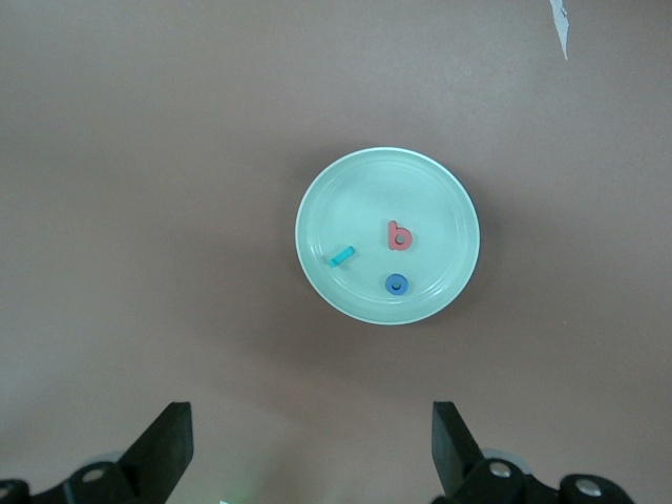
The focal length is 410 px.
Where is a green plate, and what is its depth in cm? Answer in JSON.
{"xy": [357, 201], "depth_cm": 45.1}
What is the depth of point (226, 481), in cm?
64.1
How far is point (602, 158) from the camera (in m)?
0.39
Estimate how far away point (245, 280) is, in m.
0.52
